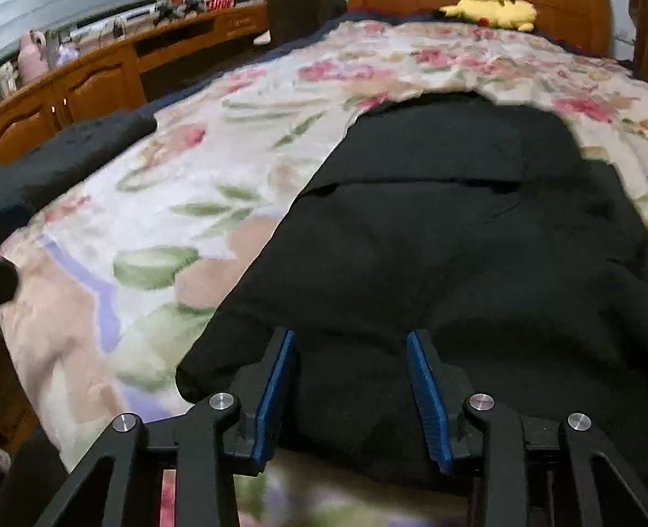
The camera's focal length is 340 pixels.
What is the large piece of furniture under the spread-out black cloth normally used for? sleeping on
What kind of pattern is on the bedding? floral
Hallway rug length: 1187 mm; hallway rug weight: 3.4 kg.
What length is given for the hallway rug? 1187 mm
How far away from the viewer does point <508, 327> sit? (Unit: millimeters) 104 millimetres.
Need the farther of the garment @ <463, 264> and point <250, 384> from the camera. The garment @ <463, 264>.
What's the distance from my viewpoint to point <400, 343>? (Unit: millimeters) 114 millimetres.
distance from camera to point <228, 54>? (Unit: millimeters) 1485 millimetres.
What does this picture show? A black piece of clothing lies spread on a bed in front of two black gripper jaws with blue pads, with wooden furniture in the background.
